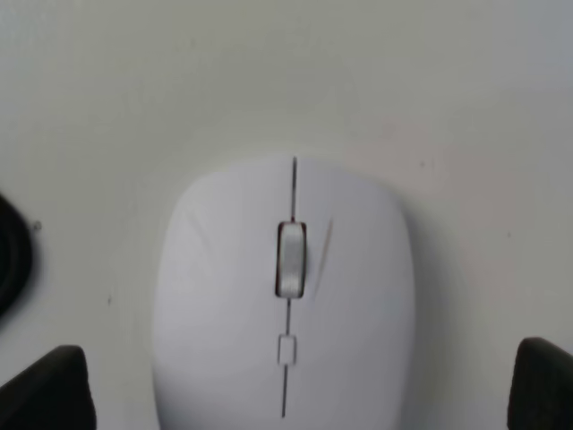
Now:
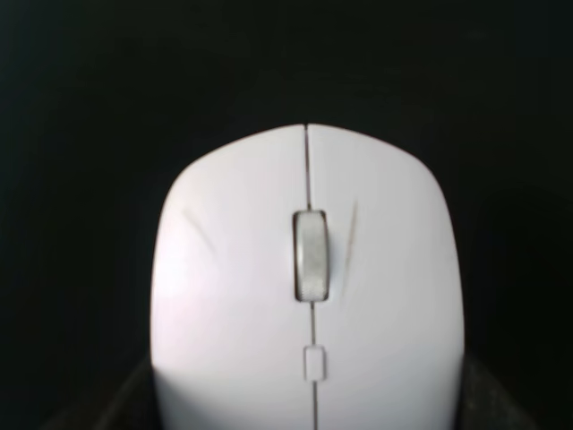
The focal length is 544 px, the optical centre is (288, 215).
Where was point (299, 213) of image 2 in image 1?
moved
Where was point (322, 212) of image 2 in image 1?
moved
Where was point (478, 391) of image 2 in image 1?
on the gripper
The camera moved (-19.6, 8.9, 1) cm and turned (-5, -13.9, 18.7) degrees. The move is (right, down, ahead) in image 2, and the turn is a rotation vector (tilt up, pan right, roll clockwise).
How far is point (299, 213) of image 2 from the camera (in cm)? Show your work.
Same point in image 1: it moved, so can't triangulate
Depth by eye ≈ 10.2 cm
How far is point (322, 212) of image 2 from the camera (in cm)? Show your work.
Same point in image 1: it moved, so can't triangulate
Depth by eye ≈ 10.2 cm
